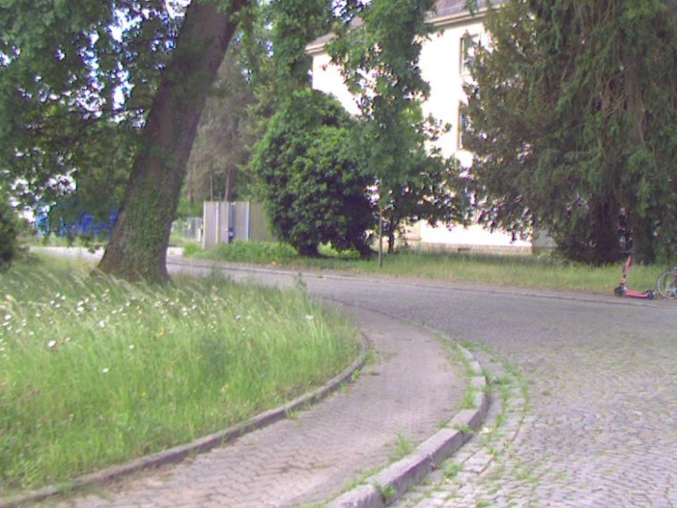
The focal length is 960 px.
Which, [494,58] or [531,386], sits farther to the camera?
[494,58]

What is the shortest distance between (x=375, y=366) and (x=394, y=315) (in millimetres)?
6540

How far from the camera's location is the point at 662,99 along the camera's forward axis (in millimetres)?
30095

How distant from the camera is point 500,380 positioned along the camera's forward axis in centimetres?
1061

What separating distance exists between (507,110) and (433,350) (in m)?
21.1

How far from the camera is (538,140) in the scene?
31.8m

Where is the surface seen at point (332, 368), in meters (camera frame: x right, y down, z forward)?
(-0.07, 1.07, 9.43)

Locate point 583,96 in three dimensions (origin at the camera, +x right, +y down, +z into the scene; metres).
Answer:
(7.79, -4.87, 31.26)

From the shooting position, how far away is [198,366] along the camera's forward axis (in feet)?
25.6

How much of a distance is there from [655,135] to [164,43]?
59.9 ft

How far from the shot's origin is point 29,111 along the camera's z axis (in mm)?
18146

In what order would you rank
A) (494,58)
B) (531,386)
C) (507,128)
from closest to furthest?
(531,386) → (507,128) → (494,58)

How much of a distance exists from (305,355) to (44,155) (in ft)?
39.8

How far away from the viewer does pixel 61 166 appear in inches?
798

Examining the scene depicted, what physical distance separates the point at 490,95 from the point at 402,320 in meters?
17.3

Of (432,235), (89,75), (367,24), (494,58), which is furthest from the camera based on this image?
(432,235)

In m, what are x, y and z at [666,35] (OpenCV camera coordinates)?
(11.42, -7.39, 34.43)

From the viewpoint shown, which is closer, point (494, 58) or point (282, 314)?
point (282, 314)

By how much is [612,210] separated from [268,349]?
1074 inches

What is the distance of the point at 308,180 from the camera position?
35931mm

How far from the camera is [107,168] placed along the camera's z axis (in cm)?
2112

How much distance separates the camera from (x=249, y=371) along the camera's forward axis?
821 cm

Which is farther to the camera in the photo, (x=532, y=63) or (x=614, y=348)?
(x=532, y=63)
